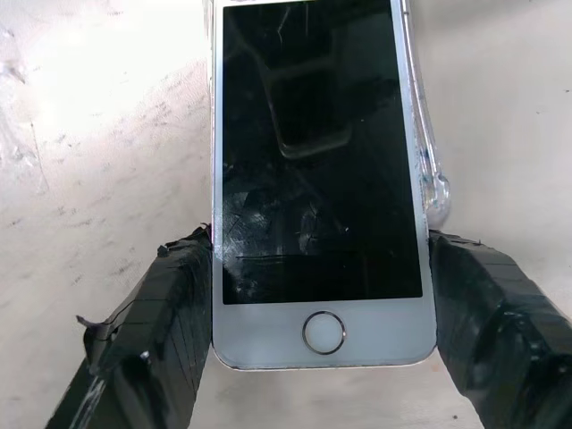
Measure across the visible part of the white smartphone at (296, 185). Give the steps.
Actual size ≈ 5.5 cm
Endpoints: (214, 185), (420, 185)
Apparent size = 420 - 214 = 206 px
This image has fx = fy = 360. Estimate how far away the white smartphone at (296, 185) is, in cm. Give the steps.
Depth = focal length * actual size / apparent size = 360 * 5.5 / 206 = 9.6 cm
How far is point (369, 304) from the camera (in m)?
0.087
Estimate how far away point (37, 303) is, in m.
0.107
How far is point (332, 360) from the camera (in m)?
0.085
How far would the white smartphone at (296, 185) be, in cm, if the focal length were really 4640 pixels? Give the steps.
Depth = focal length * actual size / apparent size = 4640 * 5.5 / 206 = 123.9 cm
